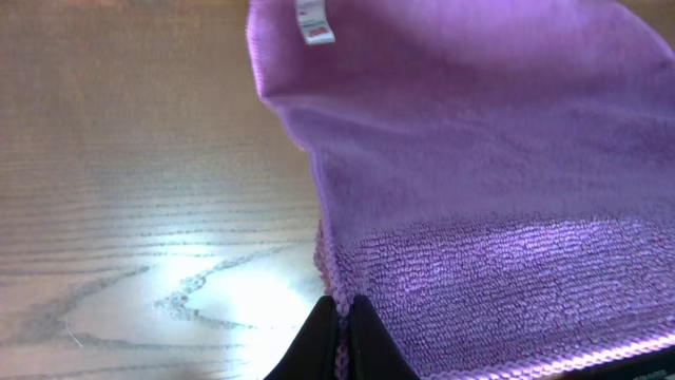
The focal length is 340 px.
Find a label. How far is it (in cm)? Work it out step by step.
Position in the image: (310, 17)
Opposite edges: (298, 25), (324, 18)
Size in pixels = √((324 - 298)² + (25 - 18)²) = 27 px
Real size ≈ 2.0 cm
Distance from the camera = focal length · real size / size in pixels = 340 · 2.0 / 27 = 25.2 cm
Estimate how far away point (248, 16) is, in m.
0.239
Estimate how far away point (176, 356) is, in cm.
27.1
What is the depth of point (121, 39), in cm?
22.5
